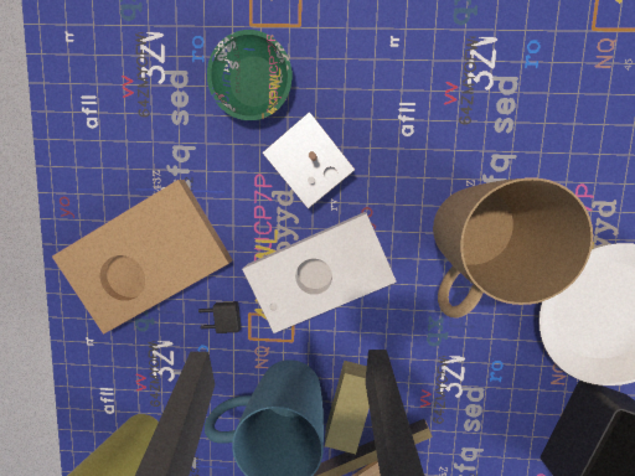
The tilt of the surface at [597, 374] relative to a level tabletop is 38°.
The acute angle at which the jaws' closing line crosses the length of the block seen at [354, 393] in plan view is 76°.
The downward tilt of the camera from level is 81°.
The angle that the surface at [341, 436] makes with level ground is 0°.
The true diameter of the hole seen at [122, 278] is 2.0 in.
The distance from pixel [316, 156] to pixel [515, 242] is 8.6 in.
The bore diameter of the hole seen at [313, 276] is 1.5 in.
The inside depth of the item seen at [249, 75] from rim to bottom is 0.7 in.
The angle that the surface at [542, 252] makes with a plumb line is 4°.
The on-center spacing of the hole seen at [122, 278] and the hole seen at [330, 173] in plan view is 9.8 in.
